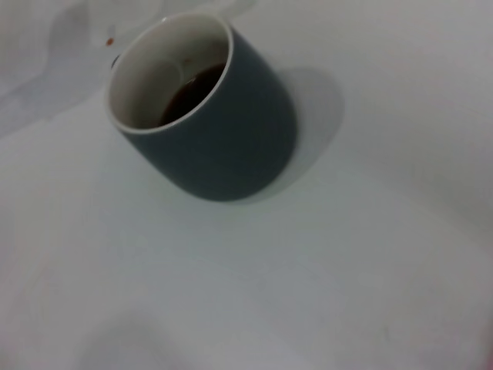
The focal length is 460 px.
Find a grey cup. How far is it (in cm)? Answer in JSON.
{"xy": [207, 116], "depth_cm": 22.8}
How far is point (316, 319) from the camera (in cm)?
24.3
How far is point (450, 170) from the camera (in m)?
0.25
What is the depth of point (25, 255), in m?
0.36
